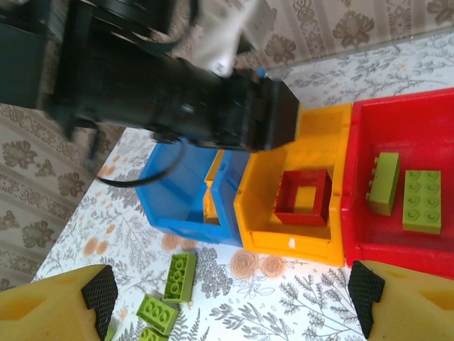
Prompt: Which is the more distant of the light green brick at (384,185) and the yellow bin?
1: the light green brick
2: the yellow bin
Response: 2

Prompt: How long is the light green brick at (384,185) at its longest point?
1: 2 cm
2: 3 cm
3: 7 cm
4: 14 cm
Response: 3

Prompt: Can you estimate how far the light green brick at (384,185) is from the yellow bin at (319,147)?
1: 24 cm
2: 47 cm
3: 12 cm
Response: 3

